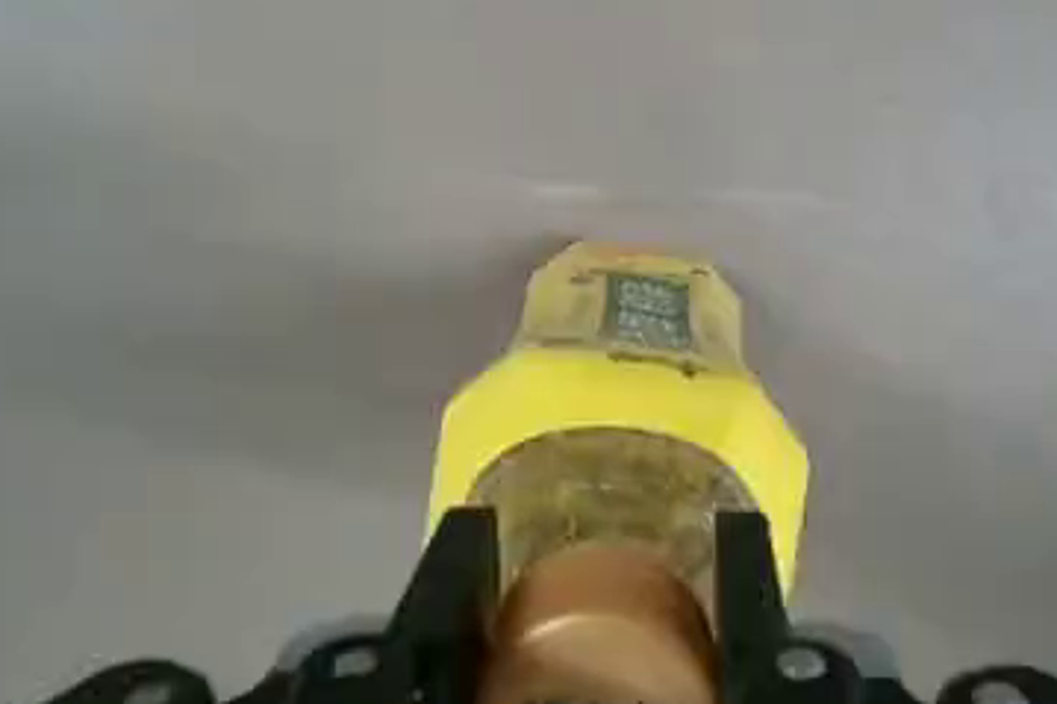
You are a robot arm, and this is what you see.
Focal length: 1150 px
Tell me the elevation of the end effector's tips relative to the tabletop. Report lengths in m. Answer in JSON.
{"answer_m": 0.194}
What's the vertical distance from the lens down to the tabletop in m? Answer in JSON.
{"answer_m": 0.349}
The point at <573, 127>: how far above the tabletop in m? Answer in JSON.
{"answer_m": 0.000}
